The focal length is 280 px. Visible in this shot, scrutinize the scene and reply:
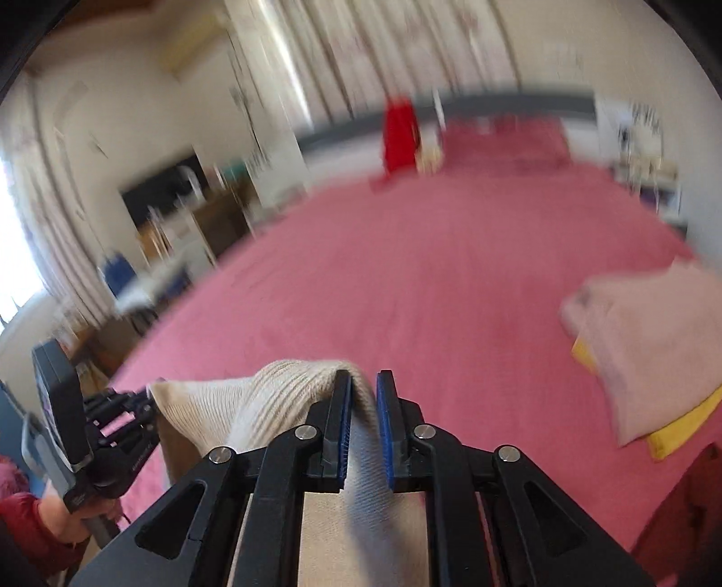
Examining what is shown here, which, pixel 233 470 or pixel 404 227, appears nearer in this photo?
pixel 233 470

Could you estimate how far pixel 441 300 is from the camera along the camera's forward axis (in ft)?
1.661

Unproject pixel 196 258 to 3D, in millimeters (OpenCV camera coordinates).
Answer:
(-1203, -337, 1798)

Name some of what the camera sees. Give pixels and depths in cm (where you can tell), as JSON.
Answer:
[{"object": "bed", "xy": [428, 293], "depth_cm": 53.2}, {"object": "dark screen", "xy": [157, 193], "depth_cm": 177.1}, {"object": "sweater", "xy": [271, 396]}, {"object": "folded pale pink cloth", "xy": [645, 342]}, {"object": "red garment", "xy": [399, 135], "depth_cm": 143.5}]

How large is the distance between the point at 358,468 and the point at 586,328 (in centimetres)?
36.3

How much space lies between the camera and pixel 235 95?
5.585ft

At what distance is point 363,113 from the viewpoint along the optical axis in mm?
1522

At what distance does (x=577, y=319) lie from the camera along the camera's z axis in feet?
1.042

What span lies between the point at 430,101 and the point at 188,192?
202.2 cm

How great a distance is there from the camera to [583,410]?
0.247 metres

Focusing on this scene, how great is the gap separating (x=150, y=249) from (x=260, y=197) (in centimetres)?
106.5

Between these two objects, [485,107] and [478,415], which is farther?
[485,107]

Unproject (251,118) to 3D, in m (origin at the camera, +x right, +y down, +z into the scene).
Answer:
(-0.900, -1.530, 1.819)

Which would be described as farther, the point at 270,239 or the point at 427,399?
the point at 270,239

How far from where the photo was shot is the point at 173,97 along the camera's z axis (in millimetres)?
1795

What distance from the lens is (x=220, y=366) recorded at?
1.828 feet

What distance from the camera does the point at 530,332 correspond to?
0.373 meters

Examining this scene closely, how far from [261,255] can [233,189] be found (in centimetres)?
165.9
